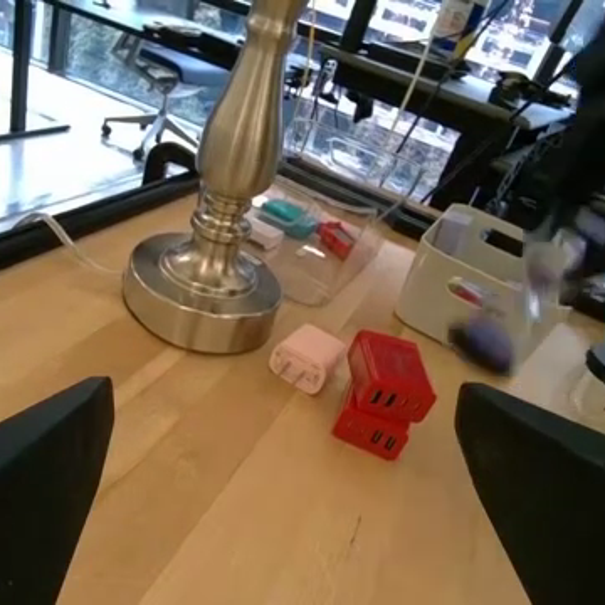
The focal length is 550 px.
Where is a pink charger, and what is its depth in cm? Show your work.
Pixel: (306, 355)
Endpoints: (284, 341), (332, 373)
Size in the image = sqrt((332 - 284)**2 + (373 - 341)**2) = 58 px
True size ~ 4.1 cm
Depth = focal length * true size / size in the image = 550 * 4.1 / 58 = 38.9 cm
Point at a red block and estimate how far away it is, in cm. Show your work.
Pixel: (397, 395)
Endpoints: (349, 366), (432, 390)
Size in the image = sqrt((432 - 349)**2 + (390 - 366)**2) = 86 px
True size ~ 5.6 cm
Depth = focal length * true size / size in the image = 550 * 5.6 / 86 = 35.8 cm
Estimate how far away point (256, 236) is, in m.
0.589
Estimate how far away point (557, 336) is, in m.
0.605
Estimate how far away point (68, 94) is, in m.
3.590
